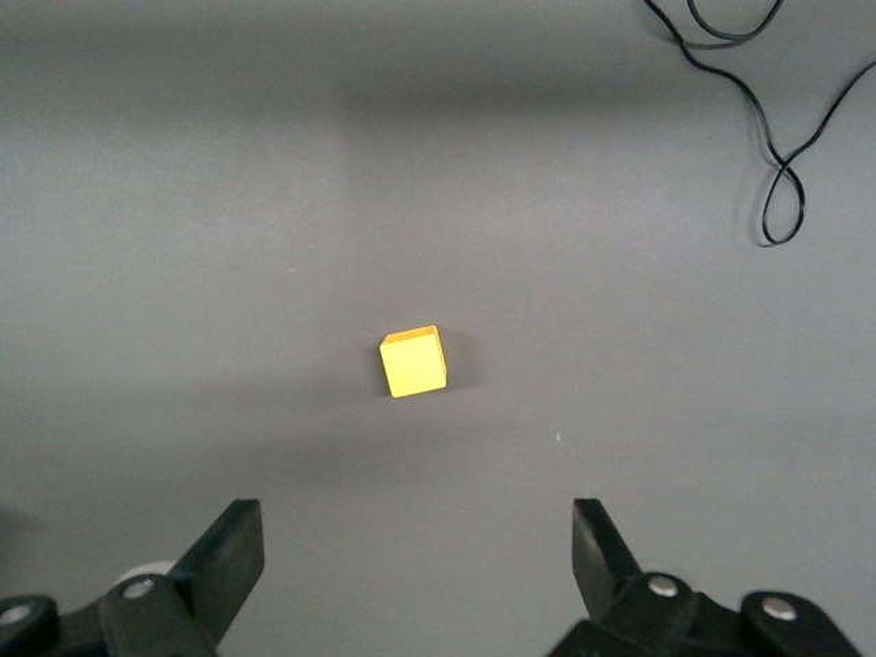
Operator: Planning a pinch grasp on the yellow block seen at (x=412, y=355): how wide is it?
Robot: approx. 5.3 cm
